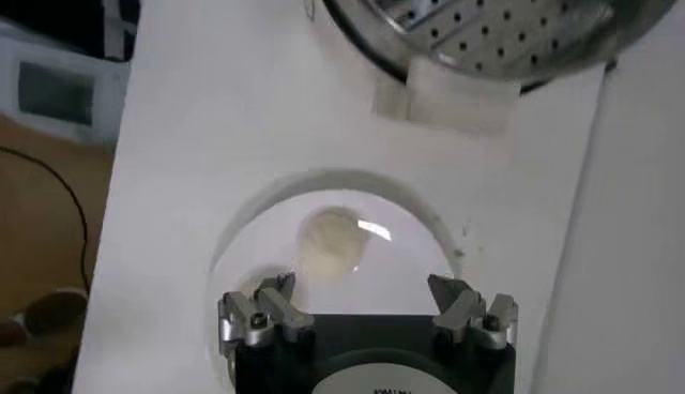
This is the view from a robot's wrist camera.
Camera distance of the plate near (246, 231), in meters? 0.410 m
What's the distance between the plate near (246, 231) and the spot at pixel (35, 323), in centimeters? 109.9 cm
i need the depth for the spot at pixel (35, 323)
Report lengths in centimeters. 105.3 cm
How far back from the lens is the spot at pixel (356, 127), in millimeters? 444 mm
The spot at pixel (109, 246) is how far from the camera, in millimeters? 415 mm
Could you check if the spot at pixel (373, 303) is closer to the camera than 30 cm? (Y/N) N
